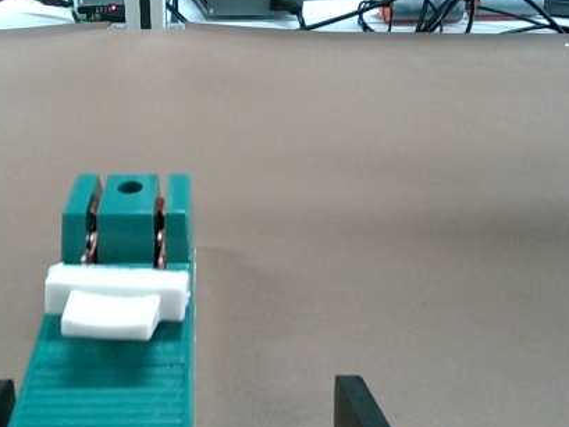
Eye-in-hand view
camera to the white lever distance pls
[m]
0.138
Straight-line distance, the load switch at pixel x=111, y=388 to the white lever at pixel x=117, y=303? [m]
0.020
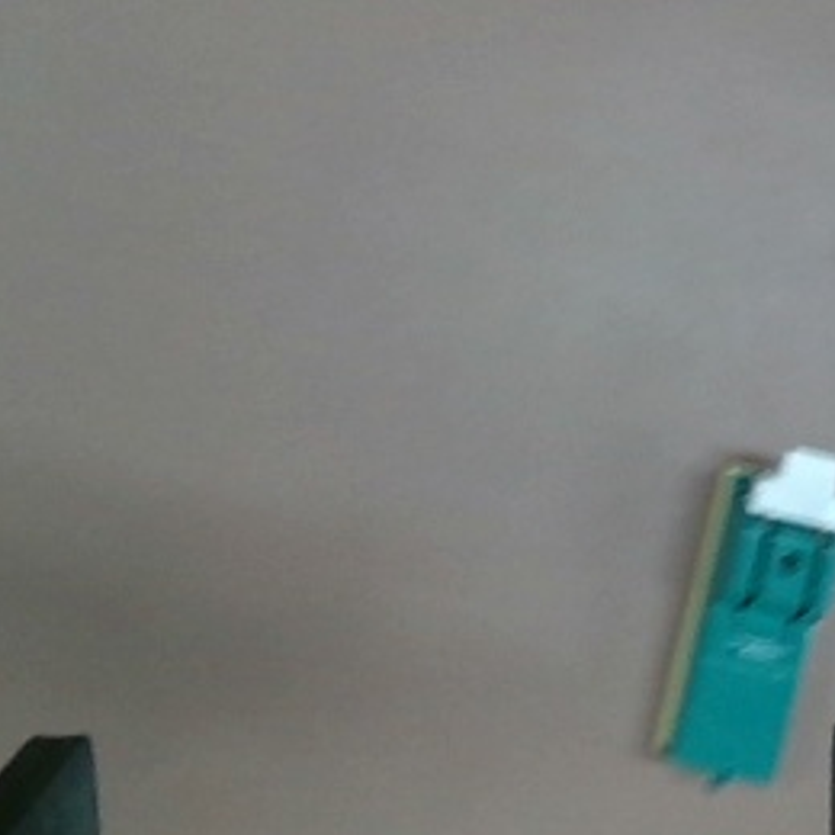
camera to the switch distance pls
[m]
0.486
